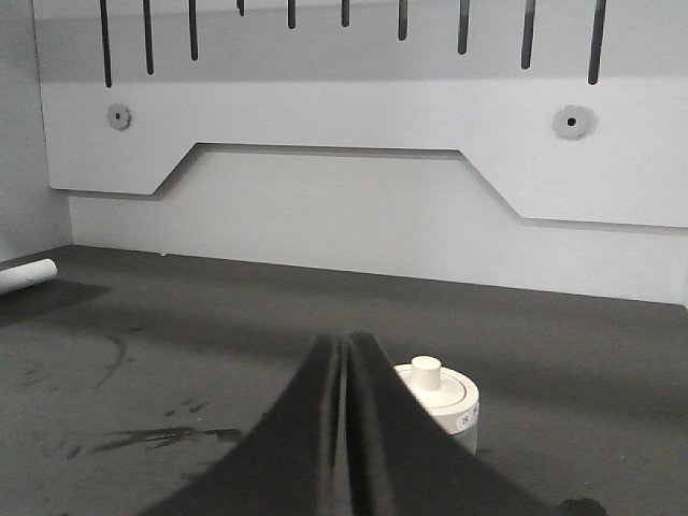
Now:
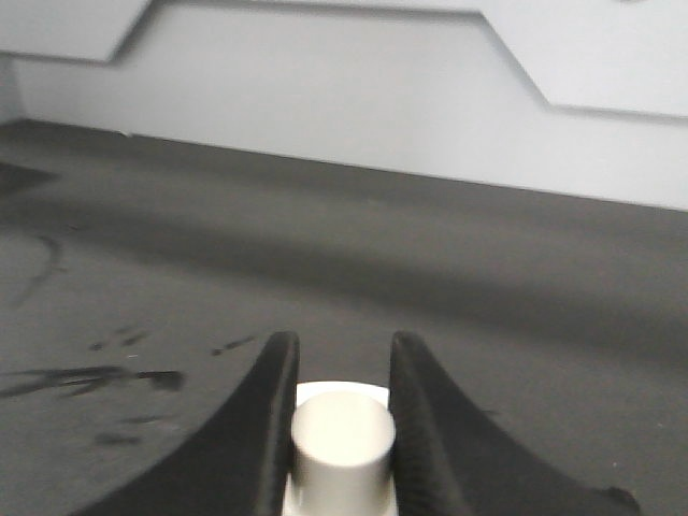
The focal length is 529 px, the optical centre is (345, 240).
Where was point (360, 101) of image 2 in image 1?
[365, 219]
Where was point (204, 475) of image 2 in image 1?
on the gripper
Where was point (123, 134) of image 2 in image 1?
[160, 255]
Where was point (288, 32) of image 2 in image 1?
[304, 168]
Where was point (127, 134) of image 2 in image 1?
[164, 254]
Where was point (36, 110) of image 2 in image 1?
[82, 237]
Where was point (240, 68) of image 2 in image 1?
[263, 196]
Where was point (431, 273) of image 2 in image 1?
[434, 354]
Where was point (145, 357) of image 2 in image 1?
[208, 420]
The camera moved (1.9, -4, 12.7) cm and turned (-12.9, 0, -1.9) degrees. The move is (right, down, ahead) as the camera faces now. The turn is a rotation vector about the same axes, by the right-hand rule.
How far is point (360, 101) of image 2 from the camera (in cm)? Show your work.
Same point in image 1: (365, 219)
Lens distortion: small
Without the rotation = (365, 219) rotated by (12.9, 0, 1.9) degrees = (368, 97)
Parallax in x = 368 - 360 = 8 px, too small to triangulate
Estimated depth: about 83.0 cm
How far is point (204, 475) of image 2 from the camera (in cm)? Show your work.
Same point in image 1: it moves with the camera, so can't triangulate
Estimated depth: about 6.6 cm
